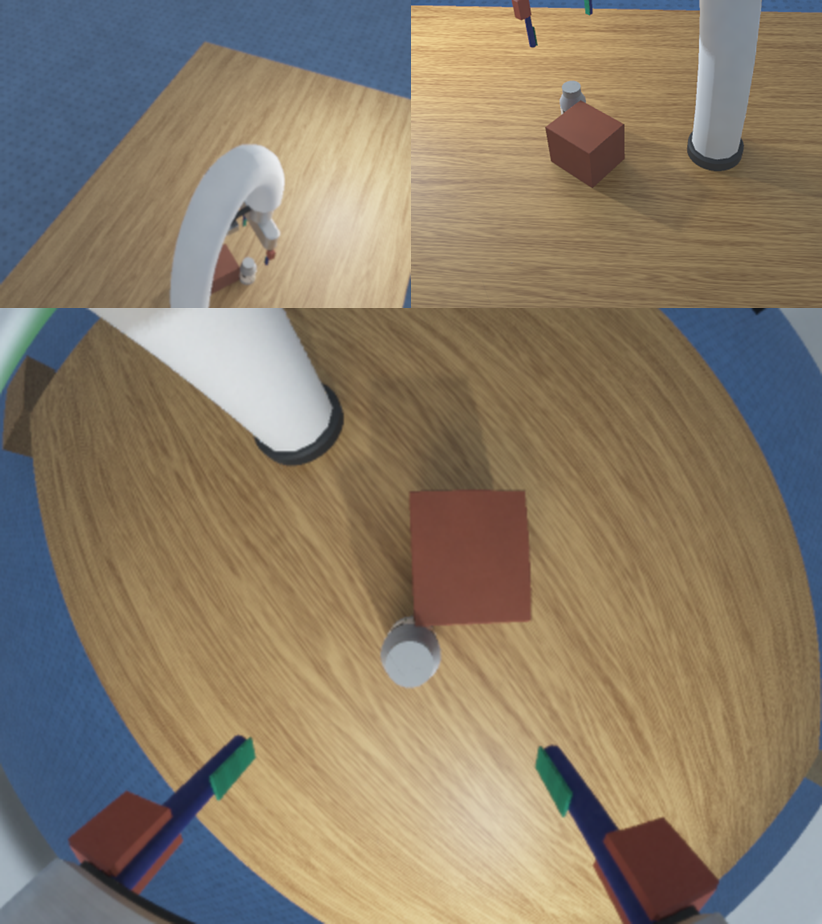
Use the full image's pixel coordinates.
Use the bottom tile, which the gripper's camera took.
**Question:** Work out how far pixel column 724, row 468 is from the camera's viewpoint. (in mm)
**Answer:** Roughly 265 mm.

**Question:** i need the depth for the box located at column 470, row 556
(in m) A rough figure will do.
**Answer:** Approximately 0.21 m.

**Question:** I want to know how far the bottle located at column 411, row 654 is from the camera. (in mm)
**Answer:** It's roughly 205 mm from the lens.

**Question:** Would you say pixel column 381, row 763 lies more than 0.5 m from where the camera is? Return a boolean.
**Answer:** False

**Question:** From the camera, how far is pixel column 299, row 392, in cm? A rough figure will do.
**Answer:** The camera is 19 cm from pixel column 299, row 392.

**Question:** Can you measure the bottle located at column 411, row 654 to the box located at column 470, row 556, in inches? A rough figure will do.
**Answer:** approx 3 in

